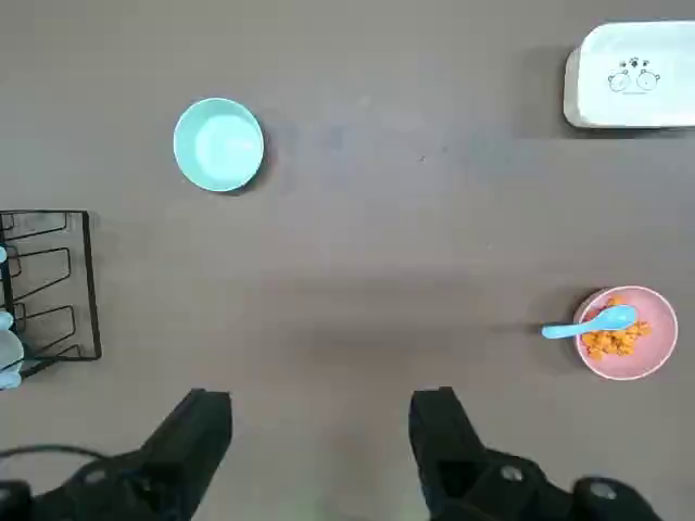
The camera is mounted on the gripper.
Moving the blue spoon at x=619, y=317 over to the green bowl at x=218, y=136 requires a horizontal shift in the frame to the left.
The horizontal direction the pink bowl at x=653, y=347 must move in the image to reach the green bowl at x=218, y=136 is left.
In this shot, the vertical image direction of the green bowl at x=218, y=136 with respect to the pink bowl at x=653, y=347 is up.
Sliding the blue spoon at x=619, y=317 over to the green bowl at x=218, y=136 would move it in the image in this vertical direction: up.
